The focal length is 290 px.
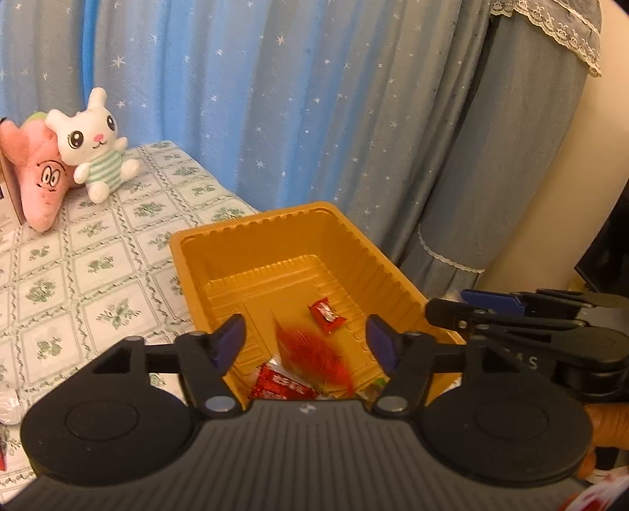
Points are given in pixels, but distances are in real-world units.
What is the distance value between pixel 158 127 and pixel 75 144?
0.307m

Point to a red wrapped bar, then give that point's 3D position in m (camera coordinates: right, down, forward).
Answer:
[278,386], at (-0.023, 0.113, 0.222)

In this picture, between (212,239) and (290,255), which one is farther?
(290,255)

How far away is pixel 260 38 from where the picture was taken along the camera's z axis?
60.4 cm

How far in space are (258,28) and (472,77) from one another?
77.5 cm

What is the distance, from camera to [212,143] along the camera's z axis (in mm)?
754

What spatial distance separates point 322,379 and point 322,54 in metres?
0.809

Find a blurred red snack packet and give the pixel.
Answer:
(314, 353)

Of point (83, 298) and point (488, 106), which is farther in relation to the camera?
point (488, 106)

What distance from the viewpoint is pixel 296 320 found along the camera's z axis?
321 millimetres

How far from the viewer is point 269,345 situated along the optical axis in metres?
0.290

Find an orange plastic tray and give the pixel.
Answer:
(255, 223)

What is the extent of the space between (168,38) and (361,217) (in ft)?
3.096

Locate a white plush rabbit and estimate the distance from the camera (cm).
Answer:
(93, 146), 35.9 cm

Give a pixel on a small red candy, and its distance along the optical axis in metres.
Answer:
[326,311], 0.313 metres

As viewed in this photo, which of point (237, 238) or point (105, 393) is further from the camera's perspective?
point (237, 238)

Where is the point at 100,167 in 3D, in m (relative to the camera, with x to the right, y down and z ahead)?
(-0.339, -0.134, 0.384)

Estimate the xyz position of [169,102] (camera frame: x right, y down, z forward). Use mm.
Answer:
(-340, -360, 606)

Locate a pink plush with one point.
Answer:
[39,177]

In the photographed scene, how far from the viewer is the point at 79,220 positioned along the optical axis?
14.42 inches

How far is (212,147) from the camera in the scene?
76.5 cm

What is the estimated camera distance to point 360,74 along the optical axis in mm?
803

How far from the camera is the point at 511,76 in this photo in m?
0.625
